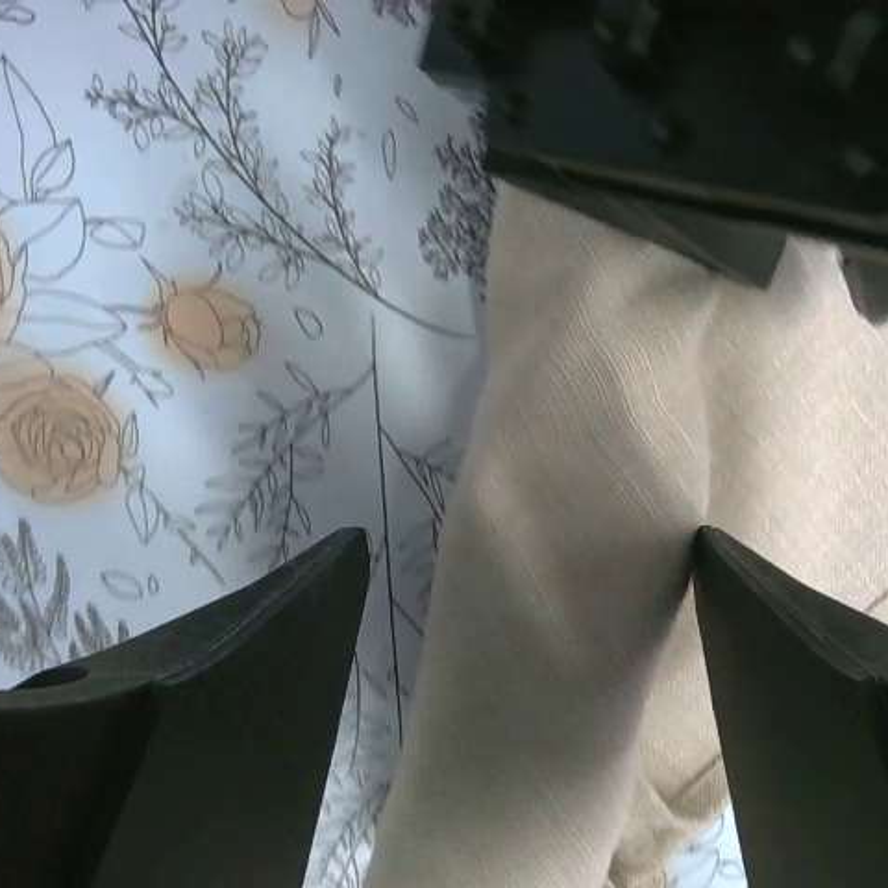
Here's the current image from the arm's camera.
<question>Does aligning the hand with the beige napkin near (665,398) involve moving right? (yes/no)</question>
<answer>yes</answer>
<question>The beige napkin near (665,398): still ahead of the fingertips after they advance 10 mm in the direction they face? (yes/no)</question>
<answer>yes</answer>
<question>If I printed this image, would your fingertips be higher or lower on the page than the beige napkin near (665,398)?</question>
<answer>lower</answer>
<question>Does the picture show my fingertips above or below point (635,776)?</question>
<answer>above</answer>
